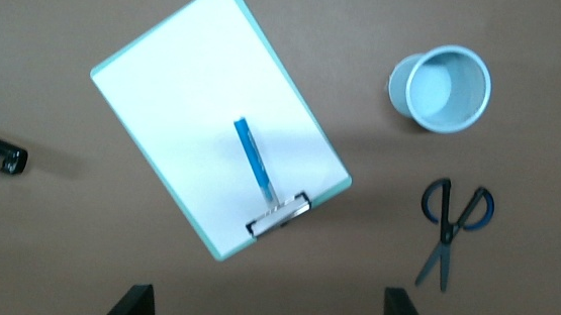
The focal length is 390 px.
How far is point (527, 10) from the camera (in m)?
0.488
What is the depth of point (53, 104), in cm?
52.0
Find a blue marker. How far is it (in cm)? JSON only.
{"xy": [243, 130], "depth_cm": 50.5}
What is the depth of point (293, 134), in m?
0.519
